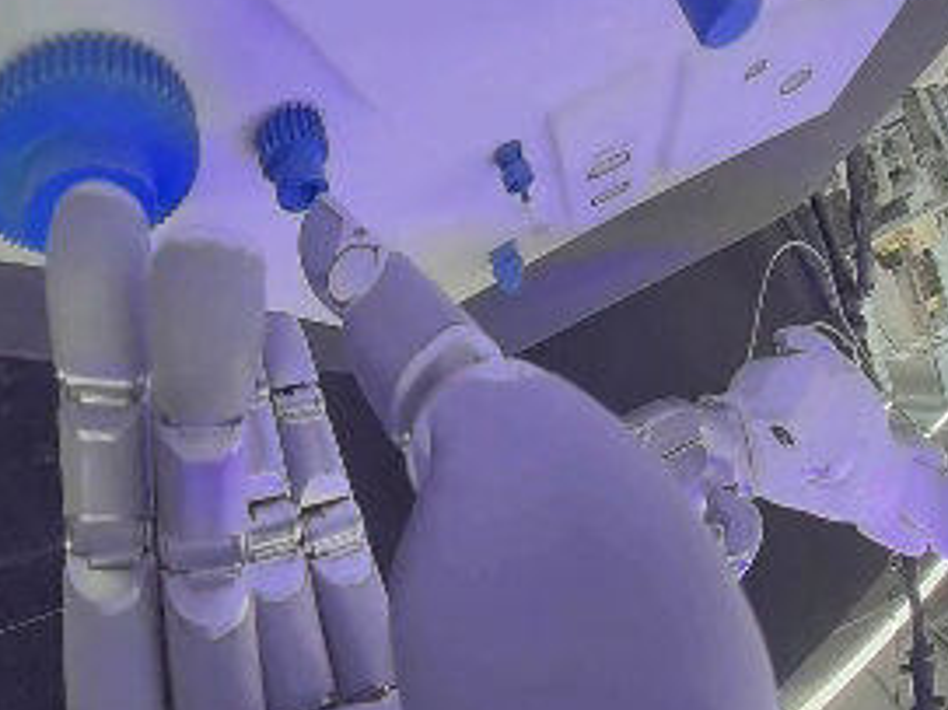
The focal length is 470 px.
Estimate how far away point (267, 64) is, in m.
0.108
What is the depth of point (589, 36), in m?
0.136
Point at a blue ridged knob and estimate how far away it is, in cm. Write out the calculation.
Location: (295, 148)
Edges: (292, 103), (292, 211)
Size in pixels = 211 - 103 = 108 px
Actual size ≈ 2.7 cm
Distance = focal length * actual size / size in pixels = 470 * 2.7 / 108 = 11.8 cm
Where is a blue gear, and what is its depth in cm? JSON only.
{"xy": [68, 113], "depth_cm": 7.8}
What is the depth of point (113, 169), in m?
0.090
